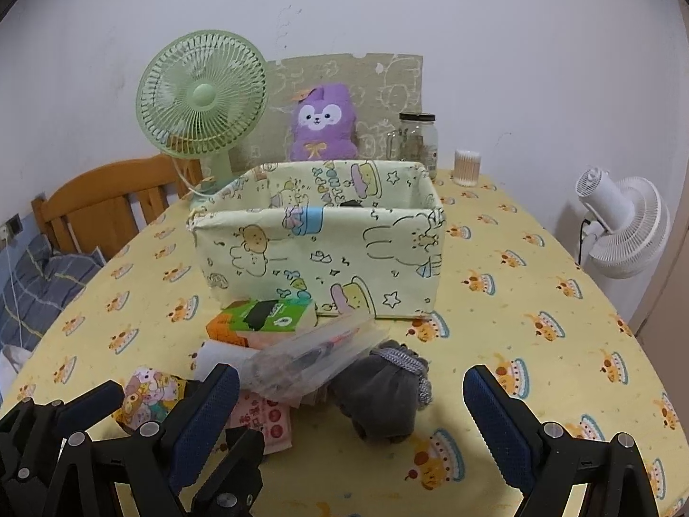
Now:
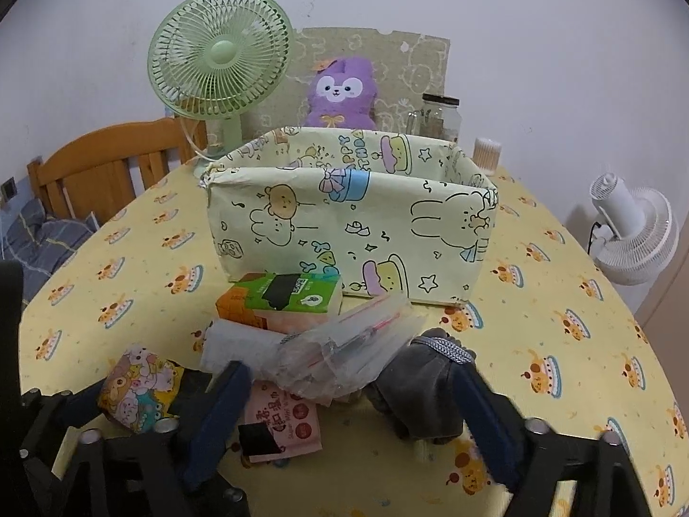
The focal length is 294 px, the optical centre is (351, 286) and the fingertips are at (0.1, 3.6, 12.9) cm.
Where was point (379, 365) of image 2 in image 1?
[330, 373]
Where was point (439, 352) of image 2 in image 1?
[389, 361]
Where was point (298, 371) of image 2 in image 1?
[267, 380]
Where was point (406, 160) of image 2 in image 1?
[376, 185]
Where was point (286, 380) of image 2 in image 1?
[258, 388]
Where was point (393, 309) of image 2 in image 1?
[353, 325]
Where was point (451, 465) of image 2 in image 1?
[410, 463]
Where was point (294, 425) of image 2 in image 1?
[269, 427]
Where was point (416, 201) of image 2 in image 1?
[366, 228]
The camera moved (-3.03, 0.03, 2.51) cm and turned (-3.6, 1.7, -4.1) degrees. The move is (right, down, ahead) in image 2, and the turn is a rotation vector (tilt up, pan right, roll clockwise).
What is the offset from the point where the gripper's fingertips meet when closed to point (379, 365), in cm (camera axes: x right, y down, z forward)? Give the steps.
Match in image 1: (330, 373)
Lens distortion: small
Corrected for the turn = (330, 373) rotated by (3.6, -1.7, 4.1) degrees = (316, 351)
Parallax in x = 316 - 379 = -63 px
Pixels from centre = 316 - 351 = -35 px
Depth = (focal length * move right - pixels from centre * move ahead) / parallax = (294 * (-3.03) - (-35) * 2.51) / (-63) = (-890.82 - (-87.85)) / (-63) = -802.97 / (-63) = 12.7 cm
Right of the camera = (x - centre x) * depth / focal length = (379 - 351) * 12.7 / 294 = 1.2 cm
Down from the camera = (y - centre y) * depth / focal length = (365 - 286) * 12.7 / 294 = 3.4 cm
Offset = (right, down, depth) - fingertips = (1.2, 3.4, 12.7) - (0.1, 3.6, 12.9) = (1.1, -0.2, -0.2) cm
Between the fingers? yes
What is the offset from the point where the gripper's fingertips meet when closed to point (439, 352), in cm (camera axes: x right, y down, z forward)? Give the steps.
Match in image 1: (389, 361)
Lens distortion: small
Corrected for the turn = (389, 361) rotated by (3.6, -1.7, 4.1) degrees = (375, 344)
Parallax in x = 375 - 439 = -64 px
Pixels from centre = 375 - 351 = 24 px
Depth = (focal length * move right - pixels from centre * move ahead) / parallax = (294 * (-3.03) - 24 * 2.51) / (-64) = (-890.82 - 60.24) / (-64) = -951.06 / (-64) = 14.9 cm
Right of the camera: about 4.7 cm
Down from the camera: about 3.5 cm
Offset = (right, down, depth) - fingertips = (4.7, 3.5, 14.9) - (0.1, 3.6, 12.9) = (4.6, -0.1, 2.0) cm
Between the fingers? no
